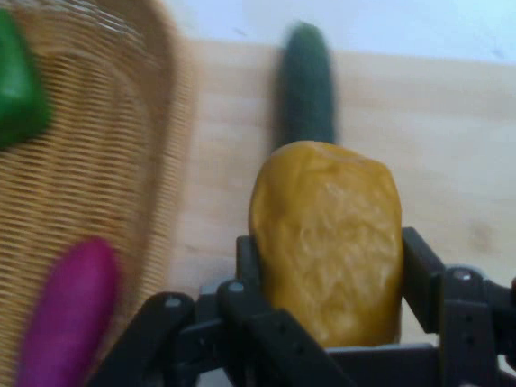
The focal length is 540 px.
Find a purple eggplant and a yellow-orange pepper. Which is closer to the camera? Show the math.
Purple eggplant: pixel (71, 314), depth ≈ 29.8 cm
Yellow-orange pepper: pixel (326, 237), depth ≈ 16.2 cm
Comparison: 16.2 < 29.8
Closer to the camera: yellow-orange pepper
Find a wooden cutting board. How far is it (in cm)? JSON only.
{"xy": [444, 133], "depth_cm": 36.8}
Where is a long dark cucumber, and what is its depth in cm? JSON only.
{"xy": [307, 86], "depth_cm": 37.3}
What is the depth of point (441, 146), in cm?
36.5
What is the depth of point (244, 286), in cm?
13.7
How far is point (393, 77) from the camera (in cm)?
39.0
